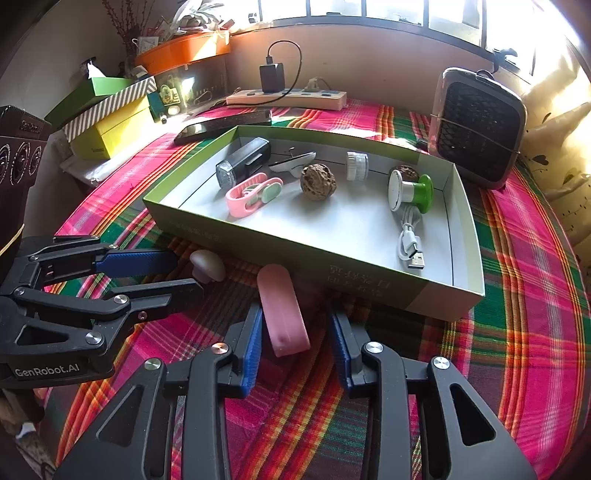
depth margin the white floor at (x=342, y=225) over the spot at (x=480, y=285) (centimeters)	7.8
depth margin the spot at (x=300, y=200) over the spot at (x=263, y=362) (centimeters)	7.8
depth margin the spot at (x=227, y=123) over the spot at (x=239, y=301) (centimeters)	17.9
